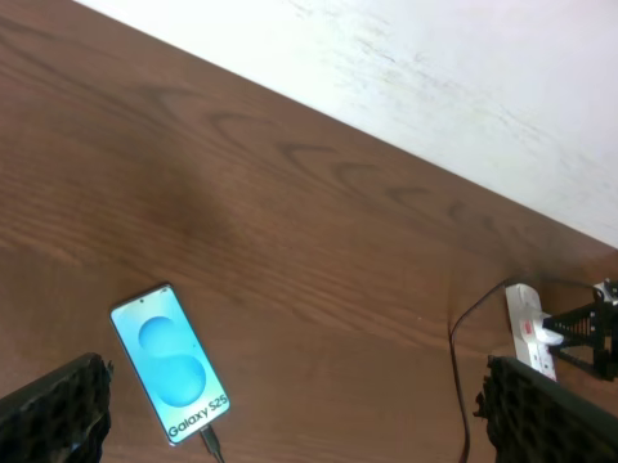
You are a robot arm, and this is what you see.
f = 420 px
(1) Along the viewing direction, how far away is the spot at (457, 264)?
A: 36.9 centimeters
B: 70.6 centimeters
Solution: B: 70.6 centimeters
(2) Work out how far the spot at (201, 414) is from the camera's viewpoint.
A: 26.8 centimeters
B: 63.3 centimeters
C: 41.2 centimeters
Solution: C: 41.2 centimeters
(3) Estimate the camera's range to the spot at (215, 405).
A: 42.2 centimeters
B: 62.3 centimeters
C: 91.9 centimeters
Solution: A: 42.2 centimeters
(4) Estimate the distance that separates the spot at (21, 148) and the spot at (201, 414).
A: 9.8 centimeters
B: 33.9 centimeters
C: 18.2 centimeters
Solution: B: 33.9 centimeters
